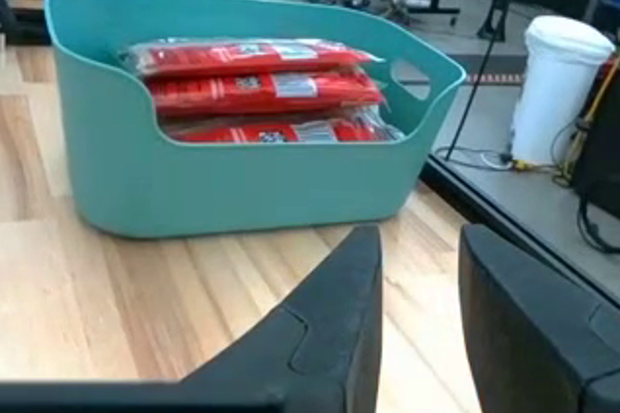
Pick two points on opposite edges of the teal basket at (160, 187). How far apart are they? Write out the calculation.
True span ≈ 24.3 cm
Edge pixels: (63, 111), (447, 111)
Span in pixels = 447 − 63 = 384 px
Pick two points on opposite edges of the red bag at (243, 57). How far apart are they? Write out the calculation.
True span ≈ 17.6 cm
Edge pixels: (123, 61), (367, 53)
Span in pixels = √((367 − 123)² + (61 − 53)²) = 244 px
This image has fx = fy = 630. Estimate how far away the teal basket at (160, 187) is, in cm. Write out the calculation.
Distance = focal length × true span / span in pixels = 630 × 24.3 / 384 = 39.9 cm
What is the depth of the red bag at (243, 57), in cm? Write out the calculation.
Distance = focal length × true span / span in pixels = 630 × 17.6 / 244 = 45.4 cm
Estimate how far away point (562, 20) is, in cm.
281.0
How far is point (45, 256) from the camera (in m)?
0.366
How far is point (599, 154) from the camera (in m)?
2.481
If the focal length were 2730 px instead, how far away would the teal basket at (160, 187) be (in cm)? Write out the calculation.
Distance = focal length × true span / span in pixels = 2730 × 24.3 / 384 = 172.8 cm
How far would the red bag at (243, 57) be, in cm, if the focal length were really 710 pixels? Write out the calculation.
Distance = focal length × true span / span in pixels = 710 × 17.6 / 244 = 51.2 cm
